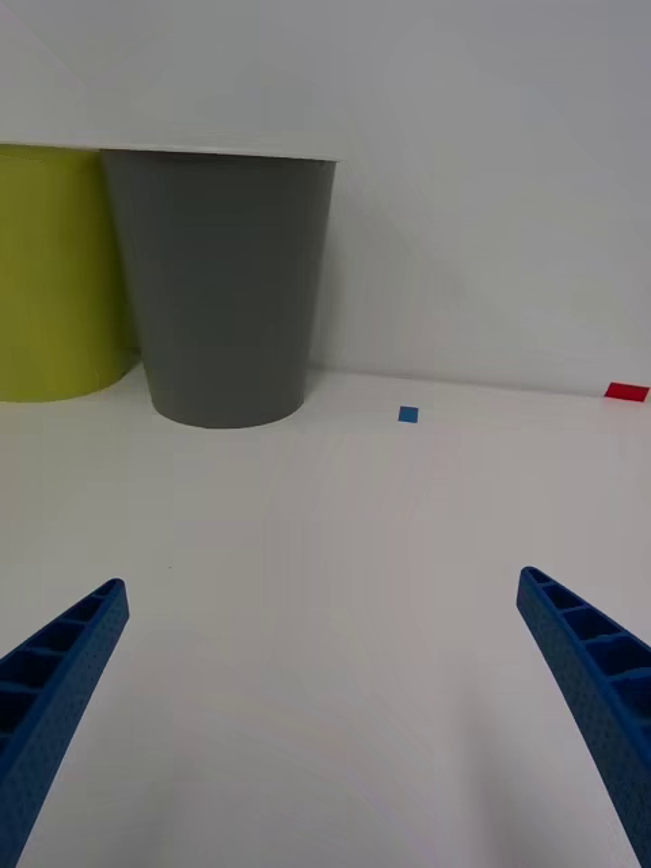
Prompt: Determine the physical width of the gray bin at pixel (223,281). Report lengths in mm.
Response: 165 mm wide.

